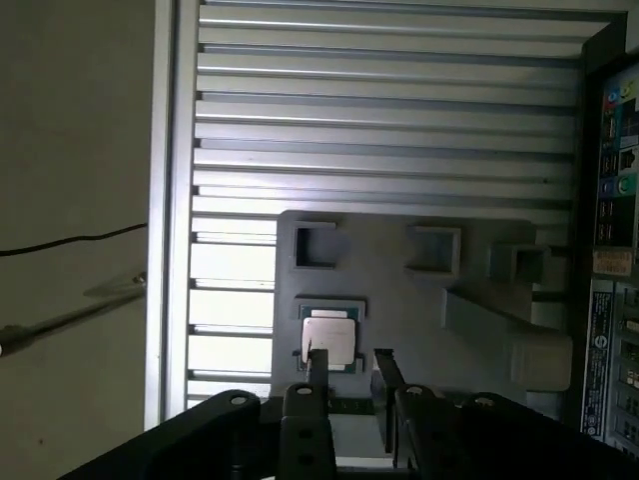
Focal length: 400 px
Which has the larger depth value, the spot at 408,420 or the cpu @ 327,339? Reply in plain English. Measured from the camera, the farther of the spot at 408,420 and the cpu @ 327,339 is the cpu @ 327,339.
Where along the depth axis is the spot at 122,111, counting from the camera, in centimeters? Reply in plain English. The distance from the camera to the spot at 122,111 is 114 centimeters.
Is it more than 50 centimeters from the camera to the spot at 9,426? Yes.
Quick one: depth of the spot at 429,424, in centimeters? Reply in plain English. Measured from the camera, the spot at 429,424 is 9 centimeters away.
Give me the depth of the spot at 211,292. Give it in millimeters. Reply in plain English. The spot at 211,292 has a depth from the camera of 337 millimeters.
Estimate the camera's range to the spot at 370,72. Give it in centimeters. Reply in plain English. Seen from the camera, the spot at 370,72 lies at a depth of 33 centimeters.
